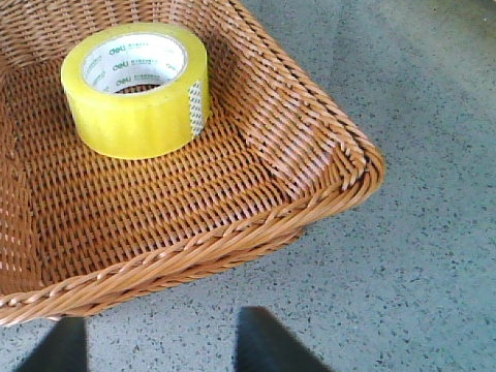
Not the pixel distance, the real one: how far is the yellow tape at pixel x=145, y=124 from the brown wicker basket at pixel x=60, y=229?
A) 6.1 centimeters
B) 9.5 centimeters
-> B)
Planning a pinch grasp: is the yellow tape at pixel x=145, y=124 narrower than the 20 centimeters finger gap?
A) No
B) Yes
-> B)
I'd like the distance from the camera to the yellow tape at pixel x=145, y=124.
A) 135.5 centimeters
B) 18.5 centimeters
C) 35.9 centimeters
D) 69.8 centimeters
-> C)
